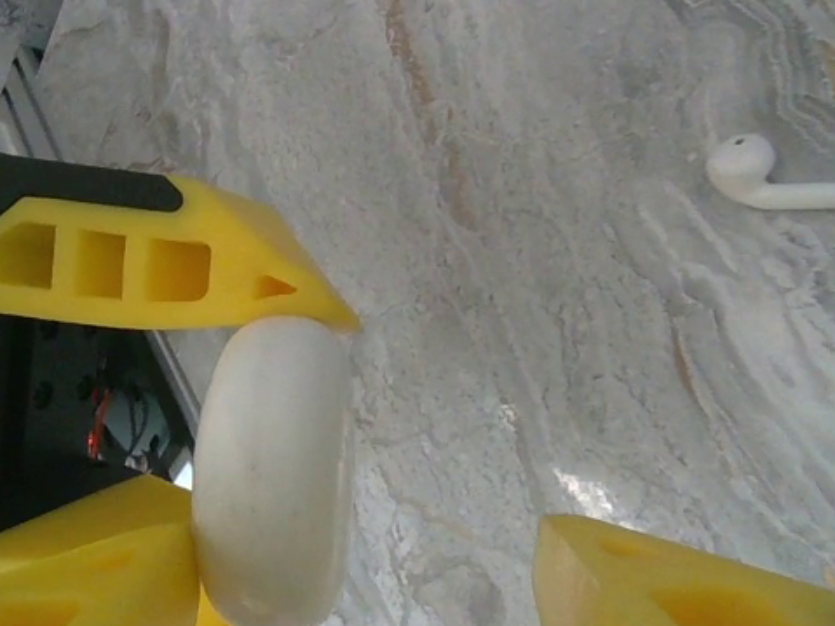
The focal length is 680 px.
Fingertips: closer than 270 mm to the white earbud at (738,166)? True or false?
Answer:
true
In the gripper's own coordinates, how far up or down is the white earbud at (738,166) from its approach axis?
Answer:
up: 29 mm
